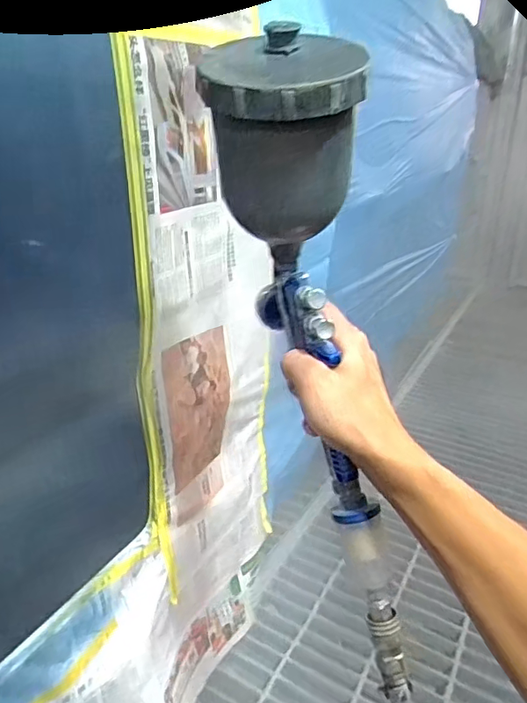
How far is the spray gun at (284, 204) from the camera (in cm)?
38.0
